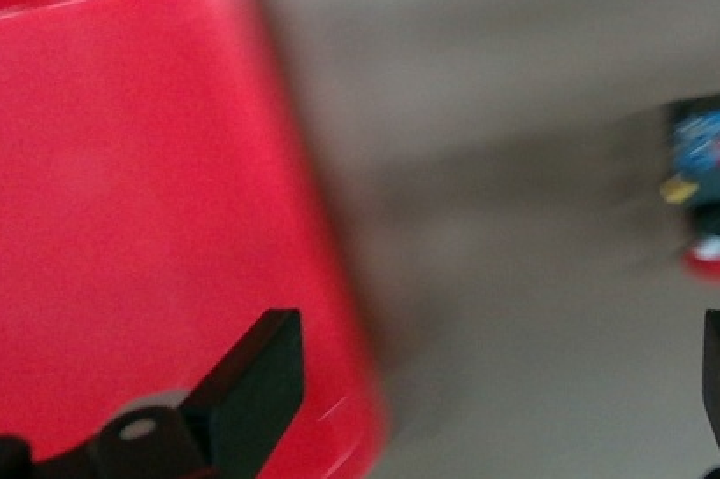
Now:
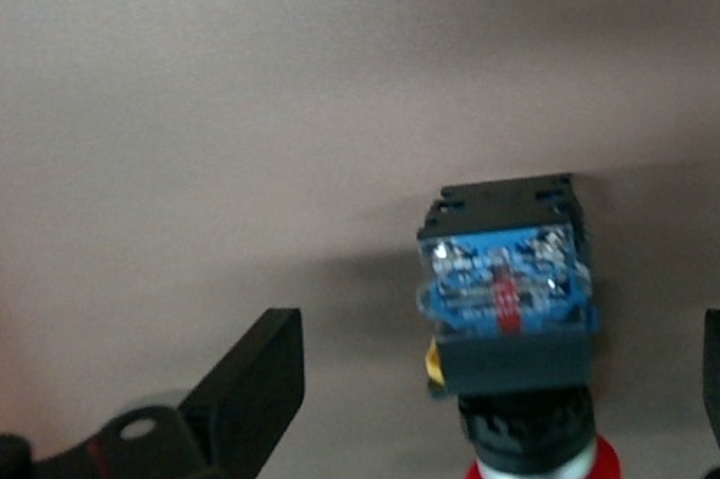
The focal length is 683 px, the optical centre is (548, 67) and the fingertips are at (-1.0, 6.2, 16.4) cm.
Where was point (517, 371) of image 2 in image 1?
out of view
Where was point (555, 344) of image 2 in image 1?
out of view
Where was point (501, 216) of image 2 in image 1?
out of view
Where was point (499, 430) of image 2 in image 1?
[713, 222]
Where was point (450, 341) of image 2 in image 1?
[689, 175]
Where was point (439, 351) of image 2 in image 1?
[682, 181]
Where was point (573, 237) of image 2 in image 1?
out of view
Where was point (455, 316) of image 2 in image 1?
[693, 162]
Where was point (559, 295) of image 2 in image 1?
out of view
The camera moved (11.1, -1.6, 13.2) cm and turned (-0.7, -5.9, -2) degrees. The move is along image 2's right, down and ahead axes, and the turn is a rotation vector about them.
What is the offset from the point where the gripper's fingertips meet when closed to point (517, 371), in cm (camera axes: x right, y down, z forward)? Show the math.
Match in image 1: out of view, so can't triangulate
Depth ~ 15.1 cm
Right of the camera = (x - centre x) * depth / focal length = (517 - 548) * 15.1 / 683 = -0.7 cm
Down from the camera = (y - centre y) * depth / focal length = (371 - 67) * 15.1 / 683 = 6.7 cm
From the fingertips = (right, down, depth) - fingertips = (-0.7, 6.7, 15.1) - (-1.0, 6.2, 16.4) = (0.3, 0.5, -1.3) cm
Is that point where the fingertips would close? yes
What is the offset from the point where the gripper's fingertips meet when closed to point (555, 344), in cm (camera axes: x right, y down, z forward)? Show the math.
Match in image 1: out of view, so can't triangulate
Depth ~ 14.9 cm
Right of the camera = (x - centre x) * depth / focal length = (555 - 548) * 14.9 / 683 = 0.2 cm
Down from the camera = (y - centre y) * depth / focal length = (344 - 67) * 14.9 / 683 = 6.0 cm
From the fingertips = (right, down, depth) - fingertips = (0.2, 6.0, 14.9) - (-1.0, 6.2, 16.4) = (1.2, -0.2, -1.5) cm
Is that point where the fingertips would close? yes
